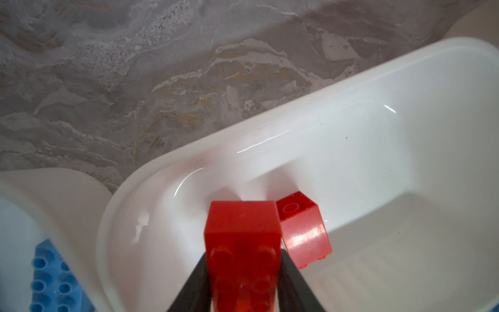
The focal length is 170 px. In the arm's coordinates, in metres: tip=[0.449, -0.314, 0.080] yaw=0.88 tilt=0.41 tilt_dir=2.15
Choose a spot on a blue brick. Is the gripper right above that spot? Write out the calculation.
Blue brick: pixel (59, 295)
Going straight down, the gripper lands at: (245, 258)
Error right in the picture ≈ -0.124 m
Error up in the picture ≈ -0.039 m
Picture right, in the arm's axes = (cos(yaw), sin(yaw)) = (cos(0.88), sin(0.88)) = (0.637, 0.771)
Picture up, in the arm's axes = (-sin(yaw), cos(yaw)) = (-0.771, 0.637)
Move = error right · picture right + error up · picture up = -0.124 · (0.637, 0.771) + (-0.039) · (-0.771, 0.637) = (-0.049, -0.120) m
Goal = tip + move = (0.449, -0.314) + (-0.049, -0.120) = (0.400, -0.434) m
Length of the move = √((-0.049)² + (-0.120)²) = 0.130 m
Lined up (within 0.02 m)? 0.130 ≥ 0.02, so no
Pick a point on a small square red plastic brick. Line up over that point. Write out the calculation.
Small square red plastic brick: pixel (305, 237)
Going straight down, the gripper lands at: (245, 258)
Error right in the picture ≈ 0.047 m
Error up in the picture ≈ -0.005 m, after correcting for the viewing angle (in raw pixels, the point is above the landing spot)
Picture right, in the arm's axes = (cos(yaw), sin(yaw)) = (cos(0.88), sin(0.88)) = (0.637, 0.771)
Picture up, in the arm's axes = (-sin(yaw), cos(yaw)) = (-0.771, 0.637)
Move = error right · picture right + error up · picture up = 0.047 · (0.637, 0.771) + (-0.005) · (-0.771, 0.637) = (0.034, 0.033) m
Goal = tip + move = (0.449, -0.314) + (0.034, 0.033) = (0.483, -0.281) m
Length of the move = √(0.034² + 0.033²) = 0.047 m
Already lined up (within 0.02 m)? 0.047 ≥ 0.02, so no
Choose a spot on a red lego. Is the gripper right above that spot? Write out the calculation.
Red lego: pixel (243, 234)
Going straight down, the gripper lands at: (245, 258)
Error right in the picture ≈ -0.004 m
Error up in the picture ≈ 0.024 m
Picture right, in the arm's axes = (cos(yaw), sin(yaw)) = (cos(0.88), sin(0.88)) = (0.637, 0.771)
Picture up, in the arm's axes = (-sin(yaw), cos(yaw)) = (-0.771, 0.637)
Move = error right · picture right + error up · picture up = -0.004 · (0.637, 0.771) + 0.024 · (-0.771, 0.637) = (-0.021, 0.012) m
Goal = tip + move = (0.449, -0.314) + (-0.021, 0.012) = (0.428, -0.302) m
Length of the move = √((-0.021)² + 0.012²) = 0.024 m
Lined up (within 0.02 m)? 0.024 ≥ 0.02, so no
